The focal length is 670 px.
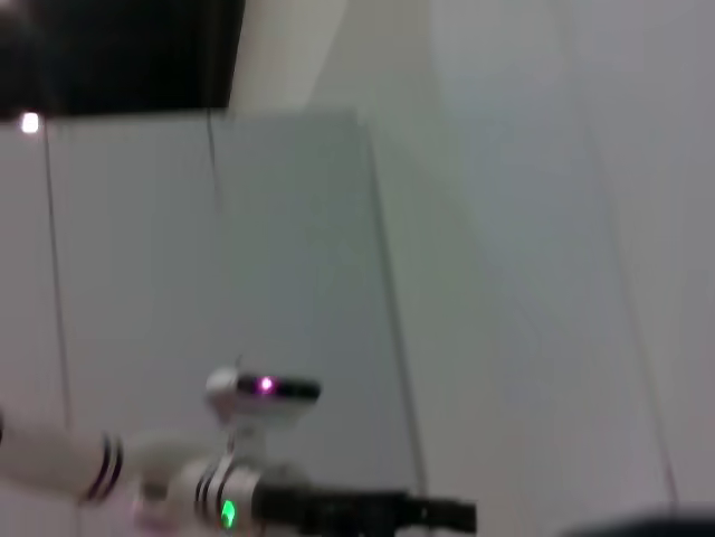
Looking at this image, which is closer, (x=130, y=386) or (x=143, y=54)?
(x=130, y=386)

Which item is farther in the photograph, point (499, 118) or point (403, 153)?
point (403, 153)

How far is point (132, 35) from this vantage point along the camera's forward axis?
4.27 metres

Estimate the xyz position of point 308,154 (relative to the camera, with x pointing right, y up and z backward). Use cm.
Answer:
(-14.5, 29.7, -172.7)

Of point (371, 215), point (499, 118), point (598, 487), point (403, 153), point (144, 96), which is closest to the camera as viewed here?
point (598, 487)

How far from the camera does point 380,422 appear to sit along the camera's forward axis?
1575 millimetres

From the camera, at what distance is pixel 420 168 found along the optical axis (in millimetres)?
1373

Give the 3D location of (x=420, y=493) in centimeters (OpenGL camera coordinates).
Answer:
(12.6, -50.8, -155.1)

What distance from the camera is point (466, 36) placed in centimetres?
113.3

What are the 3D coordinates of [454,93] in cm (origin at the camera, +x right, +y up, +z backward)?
(15.6, 31.3, -119.5)

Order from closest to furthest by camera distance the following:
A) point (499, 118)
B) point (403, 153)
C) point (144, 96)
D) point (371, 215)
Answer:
point (499, 118), point (403, 153), point (371, 215), point (144, 96)

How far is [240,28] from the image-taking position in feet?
11.16

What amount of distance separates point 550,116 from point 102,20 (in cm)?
406.1

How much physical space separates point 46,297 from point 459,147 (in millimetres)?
1001

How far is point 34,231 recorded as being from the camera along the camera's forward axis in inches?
62.42

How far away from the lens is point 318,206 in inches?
66.70

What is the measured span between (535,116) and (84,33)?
13.225ft

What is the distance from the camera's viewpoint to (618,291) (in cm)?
83.1

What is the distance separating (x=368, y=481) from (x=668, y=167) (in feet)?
3.44

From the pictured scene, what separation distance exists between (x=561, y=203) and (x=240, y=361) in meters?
0.91

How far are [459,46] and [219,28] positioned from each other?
8.854 feet

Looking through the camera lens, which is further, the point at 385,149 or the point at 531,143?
the point at 385,149

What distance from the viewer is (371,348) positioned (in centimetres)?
161.7
